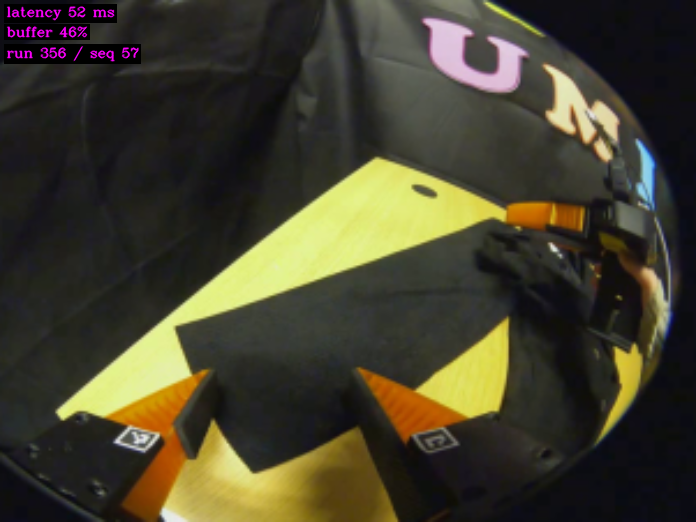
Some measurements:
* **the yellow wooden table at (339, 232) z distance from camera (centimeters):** 26.2
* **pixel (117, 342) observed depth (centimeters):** 29.0
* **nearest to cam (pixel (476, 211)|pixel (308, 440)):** pixel (308, 440)
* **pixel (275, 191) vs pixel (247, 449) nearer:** pixel (247, 449)
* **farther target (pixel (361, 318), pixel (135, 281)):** pixel (135, 281)
